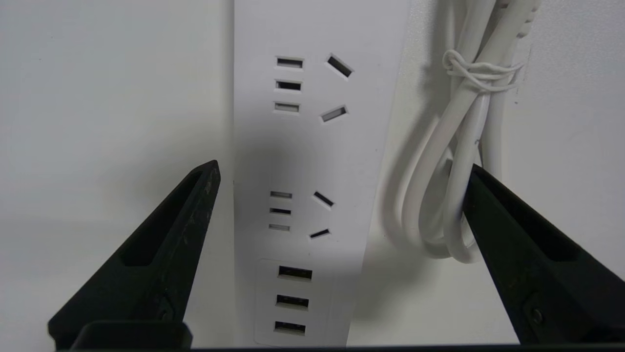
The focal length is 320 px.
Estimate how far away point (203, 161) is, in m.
0.141
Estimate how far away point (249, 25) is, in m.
0.088
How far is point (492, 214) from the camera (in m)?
0.094
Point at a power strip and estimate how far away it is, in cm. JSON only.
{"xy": [318, 48], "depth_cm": 8.8}
